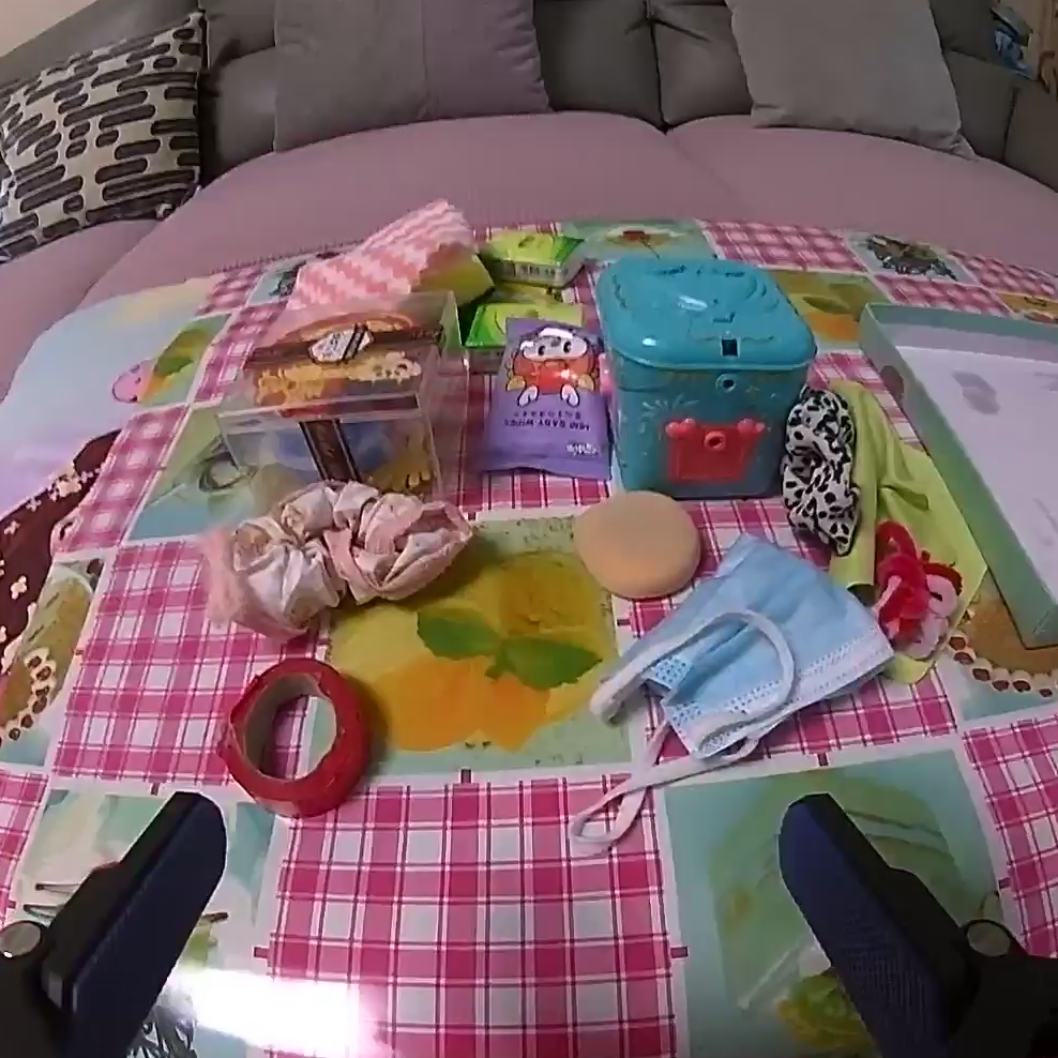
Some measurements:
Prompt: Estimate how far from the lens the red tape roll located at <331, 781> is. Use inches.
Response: 8.0 inches from the camera.

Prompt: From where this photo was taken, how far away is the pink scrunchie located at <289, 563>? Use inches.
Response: Estimated at 9.4 inches.

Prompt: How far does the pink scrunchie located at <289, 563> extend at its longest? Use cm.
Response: That's around 9.8 centimetres.

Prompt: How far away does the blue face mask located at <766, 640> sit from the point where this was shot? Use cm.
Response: Somewhere near 20.8 centimetres.

